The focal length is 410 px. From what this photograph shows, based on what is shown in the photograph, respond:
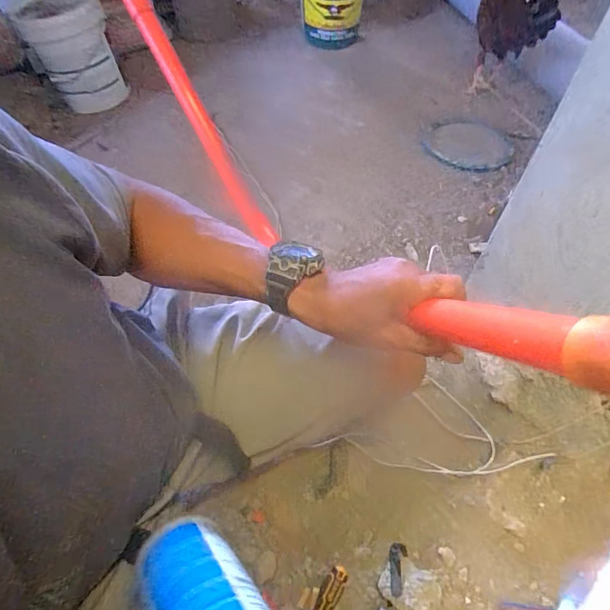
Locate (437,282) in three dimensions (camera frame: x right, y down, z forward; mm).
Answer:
(105, -18, 327)

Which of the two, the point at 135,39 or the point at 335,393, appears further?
the point at 135,39

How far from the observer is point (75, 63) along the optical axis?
1.519 meters

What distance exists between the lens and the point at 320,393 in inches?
21.90

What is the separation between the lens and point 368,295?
13.77 inches

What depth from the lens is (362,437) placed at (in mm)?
763

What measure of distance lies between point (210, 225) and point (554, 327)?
1.005ft

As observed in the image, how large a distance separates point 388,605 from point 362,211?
95.4cm

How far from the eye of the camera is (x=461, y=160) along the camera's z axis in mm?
1340

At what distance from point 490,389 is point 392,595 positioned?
38.9 cm

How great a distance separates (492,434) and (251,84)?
1.488m

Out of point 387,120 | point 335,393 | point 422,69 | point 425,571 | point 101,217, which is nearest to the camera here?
point 101,217

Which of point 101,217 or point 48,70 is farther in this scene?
point 48,70

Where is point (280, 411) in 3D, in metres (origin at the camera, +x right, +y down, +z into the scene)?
(-0.033, 0.144, 0.555)

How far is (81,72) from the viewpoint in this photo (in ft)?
5.030

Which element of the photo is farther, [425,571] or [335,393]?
[425,571]

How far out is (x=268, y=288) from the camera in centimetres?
38.2

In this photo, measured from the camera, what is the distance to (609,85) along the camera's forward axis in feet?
1.600

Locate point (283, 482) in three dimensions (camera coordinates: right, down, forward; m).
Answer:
(-0.040, 0.333, 0.772)

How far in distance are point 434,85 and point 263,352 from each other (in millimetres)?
1647

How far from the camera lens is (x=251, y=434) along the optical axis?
0.555 meters

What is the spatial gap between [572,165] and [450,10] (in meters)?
1.774

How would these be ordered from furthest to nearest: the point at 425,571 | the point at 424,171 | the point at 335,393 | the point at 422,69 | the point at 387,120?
1. the point at 422,69
2. the point at 387,120
3. the point at 424,171
4. the point at 425,571
5. the point at 335,393
